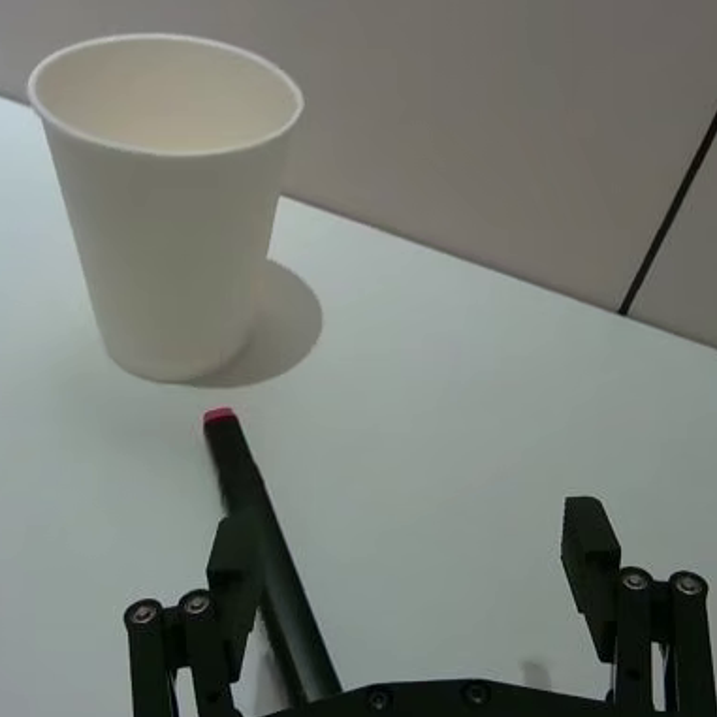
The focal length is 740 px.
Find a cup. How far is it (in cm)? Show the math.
Pixel: (168, 127)
Edges: (147, 34), (240, 346)
Apparent size = sqrt((240 - 147)^2 + (346 - 34)^2) = 326 px
Actual size ≈ 12.6 cm
Depth = focal length * actual size / apparent size = 740 * 12.6 / 326 = 28.6 cm
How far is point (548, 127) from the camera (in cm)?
34.3
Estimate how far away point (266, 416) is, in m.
0.301
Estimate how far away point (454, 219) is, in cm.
39.1
